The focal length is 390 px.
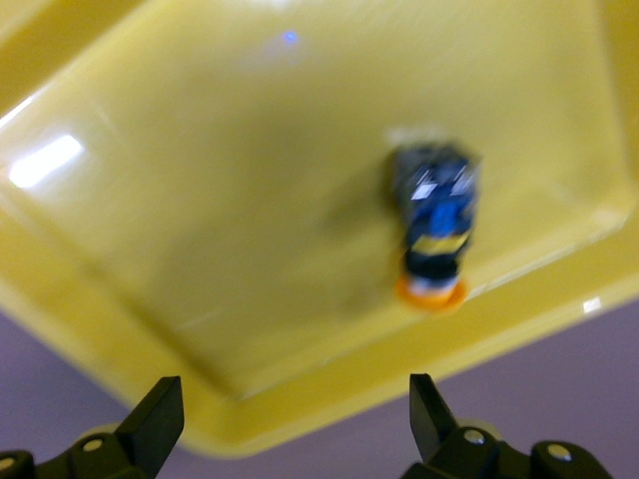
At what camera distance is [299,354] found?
0.838ft

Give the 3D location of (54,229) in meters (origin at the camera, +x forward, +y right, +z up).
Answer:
(0.203, -0.142, 0.006)

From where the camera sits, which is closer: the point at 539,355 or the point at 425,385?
the point at 425,385

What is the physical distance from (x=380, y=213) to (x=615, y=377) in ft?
0.747

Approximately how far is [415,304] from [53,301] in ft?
0.630

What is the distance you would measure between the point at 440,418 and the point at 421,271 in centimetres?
8.6

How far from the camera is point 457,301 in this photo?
0.202 metres

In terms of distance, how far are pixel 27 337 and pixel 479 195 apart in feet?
0.923

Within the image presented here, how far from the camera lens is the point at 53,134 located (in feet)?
0.588

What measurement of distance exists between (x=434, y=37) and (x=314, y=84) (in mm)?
56

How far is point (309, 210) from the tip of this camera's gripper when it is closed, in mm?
86

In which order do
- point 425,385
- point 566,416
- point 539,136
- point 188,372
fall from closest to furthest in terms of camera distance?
point 425,385 → point 539,136 → point 188,372 → point 566,416

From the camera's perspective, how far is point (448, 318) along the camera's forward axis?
0.775 ft

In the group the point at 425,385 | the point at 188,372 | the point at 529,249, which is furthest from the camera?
the point at 188,372

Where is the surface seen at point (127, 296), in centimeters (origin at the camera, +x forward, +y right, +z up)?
(22.7, -11.5, -3.3)

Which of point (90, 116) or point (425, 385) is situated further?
point (90, 116)

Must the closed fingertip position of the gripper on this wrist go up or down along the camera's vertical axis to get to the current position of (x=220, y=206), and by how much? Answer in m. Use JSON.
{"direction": "up", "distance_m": 0.078}

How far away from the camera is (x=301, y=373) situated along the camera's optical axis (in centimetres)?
26.3

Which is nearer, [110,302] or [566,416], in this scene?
[110,302]

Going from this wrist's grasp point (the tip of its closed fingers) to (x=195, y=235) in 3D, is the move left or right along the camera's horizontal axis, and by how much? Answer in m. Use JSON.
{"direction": "left", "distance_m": 0.058}

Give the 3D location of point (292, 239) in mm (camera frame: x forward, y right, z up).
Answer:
(213, -16, 1)

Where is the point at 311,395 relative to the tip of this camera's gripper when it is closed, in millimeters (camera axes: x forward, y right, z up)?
(88, 4, -41)

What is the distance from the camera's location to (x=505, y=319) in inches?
8.69

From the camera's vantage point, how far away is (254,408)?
26.6cm

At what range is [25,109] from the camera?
17.3 centimetres

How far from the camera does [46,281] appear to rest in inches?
7.97

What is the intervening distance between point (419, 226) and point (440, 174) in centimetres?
2.5
